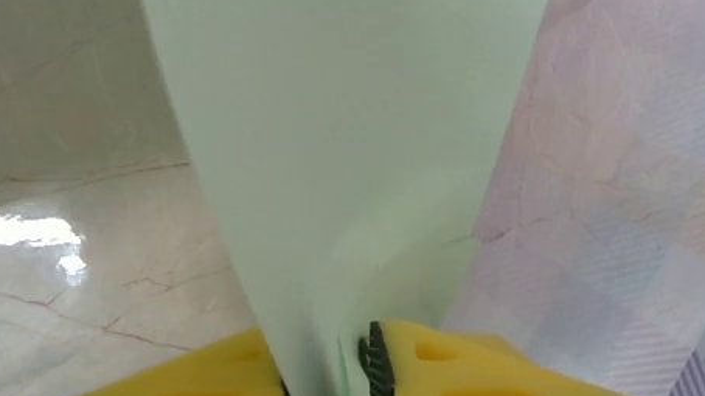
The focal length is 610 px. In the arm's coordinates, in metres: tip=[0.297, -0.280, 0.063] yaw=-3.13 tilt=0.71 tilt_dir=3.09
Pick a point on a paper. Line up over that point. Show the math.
Paper: at (357, 10)
Where the gripper would land: (192, 217)
Gap right in the picture ≈ 0.040 m
Gap up in the picture ≈ 0.036 m
Picture right, in the arm's axes = (cos(yaw), sin(yaw)) = (cos(-3.13), sin(-3.13)) = (-1.000, -0.012)
Picture up, in the arm's axes = (-sin(yaw), cos(yaw)) = (0.012, -1.000)
Move = gap right · picture right + gap up · picture up = 0.040 · (-1.000, -0.012) + 0.036 · (0.012, -1.000) = (-0.040, -0.036) m
Target = tip + move = (0.297, -0.280) + (-0.040, -0.036) = (0.257, -0.316) m
Length of the move = √((-0.040)² + (-0.036)²) = 0.054 m
Lined up already (within 0.02 m)? 0.054 ≥ 0.02, so no
